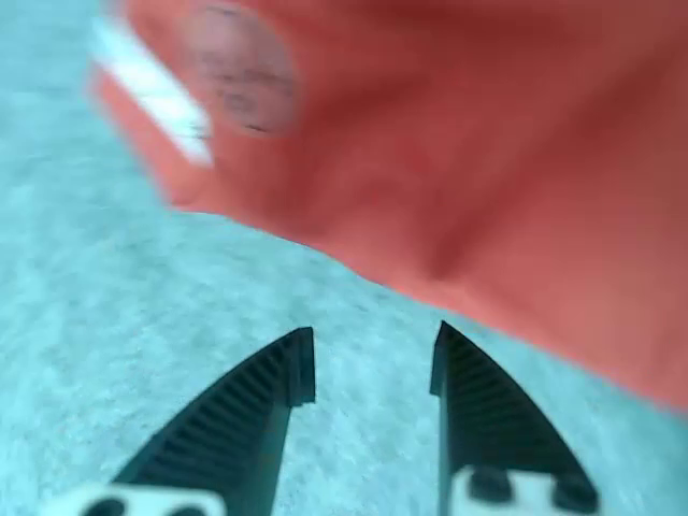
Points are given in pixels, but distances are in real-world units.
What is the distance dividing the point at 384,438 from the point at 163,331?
0.319 ft

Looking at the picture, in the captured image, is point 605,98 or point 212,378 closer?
point 605,98

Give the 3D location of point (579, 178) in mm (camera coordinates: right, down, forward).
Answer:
(70, -24, 144)

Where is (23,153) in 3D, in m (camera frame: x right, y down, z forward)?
(-0.123, -0.041, 0.188)

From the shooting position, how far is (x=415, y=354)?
176 mm

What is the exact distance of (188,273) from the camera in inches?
7.36

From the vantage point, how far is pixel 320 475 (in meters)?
0.20

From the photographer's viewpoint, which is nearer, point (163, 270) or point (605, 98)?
point (605, 98)

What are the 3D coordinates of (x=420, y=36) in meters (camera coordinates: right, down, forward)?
(0.023, -0.064, 0.139)

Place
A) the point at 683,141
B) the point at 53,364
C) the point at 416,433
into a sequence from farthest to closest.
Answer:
the point at 53,364 → the point at 416,433 → the point at 683,141

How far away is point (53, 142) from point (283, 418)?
14.4 cm

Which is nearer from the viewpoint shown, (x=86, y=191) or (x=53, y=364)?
(x=86, y=191)

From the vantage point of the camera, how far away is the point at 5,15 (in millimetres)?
173

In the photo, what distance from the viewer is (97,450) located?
224 mm

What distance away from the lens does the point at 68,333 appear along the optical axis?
208 millimetres

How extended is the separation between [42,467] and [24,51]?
189 mm

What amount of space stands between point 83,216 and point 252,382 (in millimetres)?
122

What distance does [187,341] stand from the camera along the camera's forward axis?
0.644 ft

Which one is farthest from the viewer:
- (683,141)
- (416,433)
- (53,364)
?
(53,364)

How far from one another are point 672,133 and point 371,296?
10.2cm

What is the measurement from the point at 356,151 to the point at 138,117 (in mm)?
77

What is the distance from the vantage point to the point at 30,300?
0.21m

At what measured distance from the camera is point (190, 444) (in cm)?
8.9
